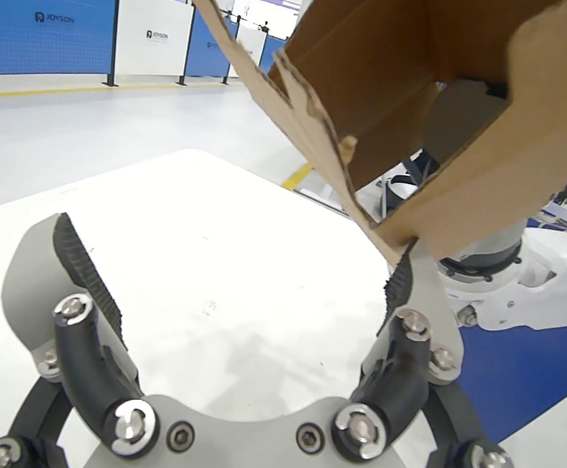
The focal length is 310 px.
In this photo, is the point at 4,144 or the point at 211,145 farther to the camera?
the point at 211,145

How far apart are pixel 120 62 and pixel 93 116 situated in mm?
1228

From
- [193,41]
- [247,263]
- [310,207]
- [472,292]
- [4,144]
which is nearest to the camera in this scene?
[472,292]

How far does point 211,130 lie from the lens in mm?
3027

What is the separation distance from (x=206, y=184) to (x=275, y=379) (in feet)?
1.309

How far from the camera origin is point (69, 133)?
78.15 inches

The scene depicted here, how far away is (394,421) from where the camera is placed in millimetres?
67

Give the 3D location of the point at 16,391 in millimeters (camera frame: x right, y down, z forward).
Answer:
(-210, 126, 209)

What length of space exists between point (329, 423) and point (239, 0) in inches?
270.51

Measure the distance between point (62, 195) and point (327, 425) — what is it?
0.500 m

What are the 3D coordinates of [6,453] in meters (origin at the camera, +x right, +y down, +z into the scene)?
(-0.064, 0.051, 0.059)

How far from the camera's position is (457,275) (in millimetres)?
251

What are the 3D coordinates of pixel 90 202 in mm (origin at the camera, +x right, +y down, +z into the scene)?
(-292, -48, 425)

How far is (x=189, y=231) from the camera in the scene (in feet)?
1.494

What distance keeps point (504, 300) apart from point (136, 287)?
0.363 metres

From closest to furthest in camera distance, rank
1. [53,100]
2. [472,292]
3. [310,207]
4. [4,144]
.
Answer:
[472,292] < [310,207] < [4,144] < [53,100]

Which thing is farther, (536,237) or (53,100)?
(53,100)

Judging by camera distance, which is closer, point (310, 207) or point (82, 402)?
point (82, 402)

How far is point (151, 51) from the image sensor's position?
3425mm

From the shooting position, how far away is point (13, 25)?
2012 millimetres

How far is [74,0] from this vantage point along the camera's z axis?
234.8 cm

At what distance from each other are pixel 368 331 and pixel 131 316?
0.298 meters

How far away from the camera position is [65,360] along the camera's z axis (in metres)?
0.062
